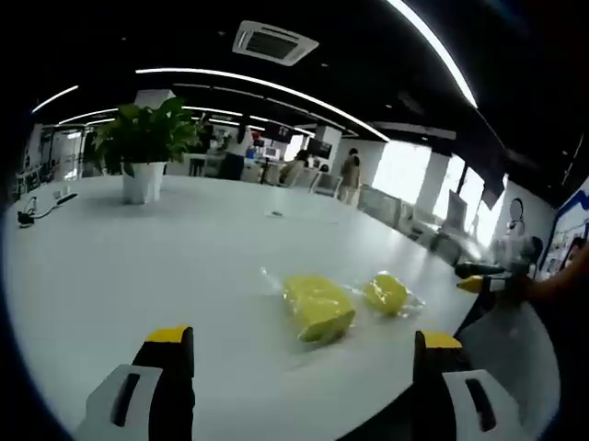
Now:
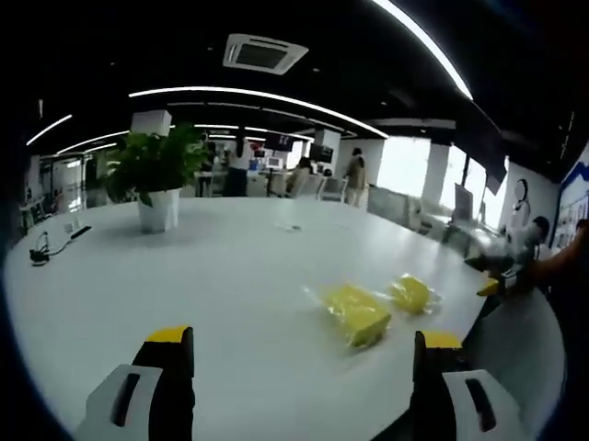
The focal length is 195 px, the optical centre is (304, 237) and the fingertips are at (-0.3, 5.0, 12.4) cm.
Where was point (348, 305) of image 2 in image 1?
[307, 295]
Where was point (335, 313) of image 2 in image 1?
[288, 301]
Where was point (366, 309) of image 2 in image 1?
[329, 302]
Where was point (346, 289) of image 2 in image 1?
[311, 278]
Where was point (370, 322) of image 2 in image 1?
[329, 316]
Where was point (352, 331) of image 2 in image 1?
[305, 323]
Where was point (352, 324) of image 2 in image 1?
[309, 317]
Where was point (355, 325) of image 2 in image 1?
[312, 318]
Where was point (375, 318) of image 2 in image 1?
[335, 312]
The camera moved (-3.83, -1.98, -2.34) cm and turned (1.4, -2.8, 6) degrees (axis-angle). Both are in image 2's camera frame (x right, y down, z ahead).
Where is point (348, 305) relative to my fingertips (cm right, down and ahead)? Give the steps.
Match in image 1: (307, 295)
Lens distortion: too large to triangulate
Depth by eye: about 27.0 cm
Right of the camera: about 6.4 cm
Down from the camera: about 10.1 cm
Offset = (right, down, depth) - fingertips = (6.4, 10.1, 27.0) - (-0.3, 5.0, 12.4) = (6.7, 5.1, 14.6) cm
Would closing now pinch that exact spot? no
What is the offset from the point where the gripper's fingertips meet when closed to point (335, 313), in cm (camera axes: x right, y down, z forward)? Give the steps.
Match in image 1: (288, 301)
Lens distortion: too large to triangulate
Depth by eye: about 25.9 cm
Right of the camera: about 4.4 cm
Down from the camera: about 10.9 cm
Offset = (right, down, depth) - fingertips = (4.4, 10.9, 25.9) - (-0.3, 5.0, 12.4) = (4.7, 5.9, 13.5) cm
Would closing now pinch that exact spot? no
